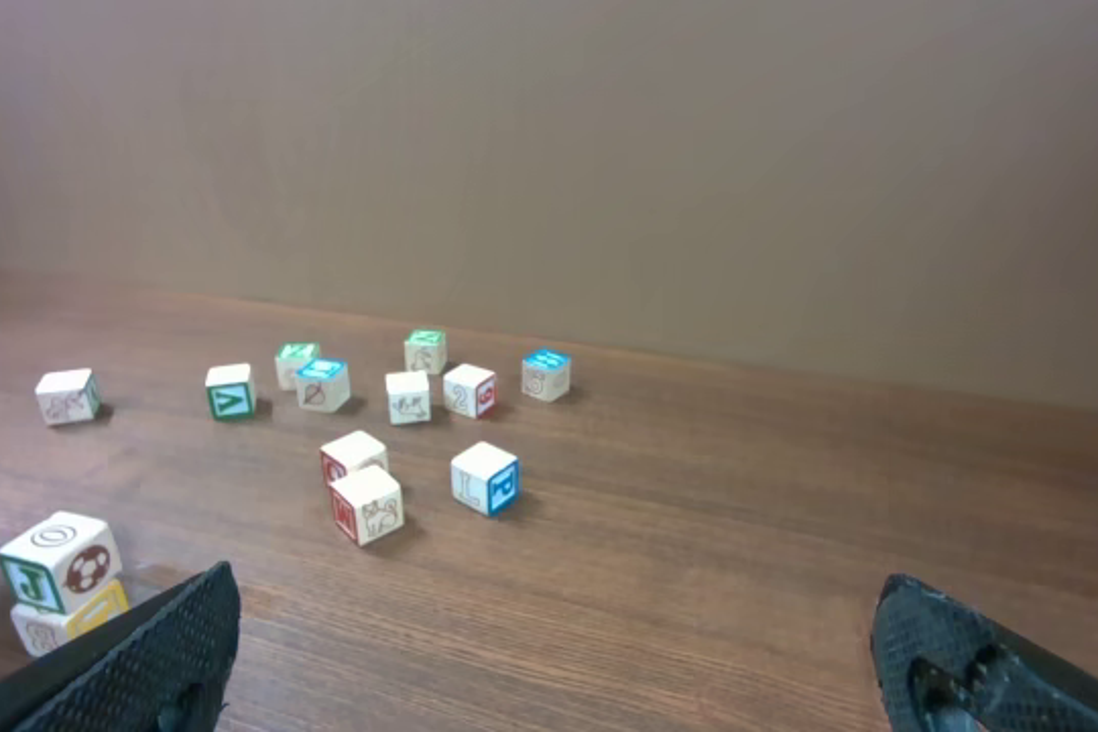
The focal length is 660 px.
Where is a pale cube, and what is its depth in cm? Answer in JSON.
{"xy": [59, 560], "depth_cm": 27.8}
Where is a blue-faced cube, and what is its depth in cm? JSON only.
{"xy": [484, 466], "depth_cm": 39.9}
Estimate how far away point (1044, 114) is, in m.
0.481
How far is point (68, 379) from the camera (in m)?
0.479
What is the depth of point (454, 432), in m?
0.491
